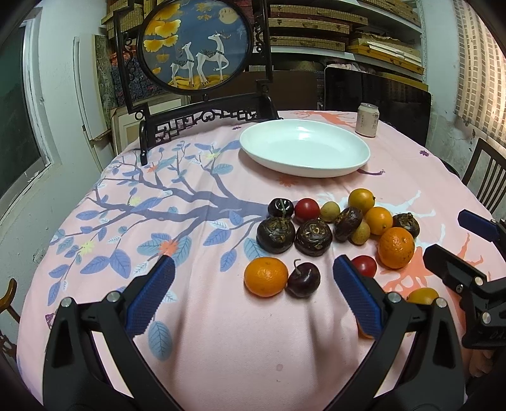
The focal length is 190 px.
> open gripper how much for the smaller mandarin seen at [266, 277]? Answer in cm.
about 3.8 centimetres
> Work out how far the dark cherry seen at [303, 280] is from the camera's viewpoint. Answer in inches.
about 5.9 inches
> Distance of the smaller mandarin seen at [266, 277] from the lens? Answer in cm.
about 15.2 centimetres
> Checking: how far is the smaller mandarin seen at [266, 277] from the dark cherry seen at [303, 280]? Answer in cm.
about 3.1 centimetres
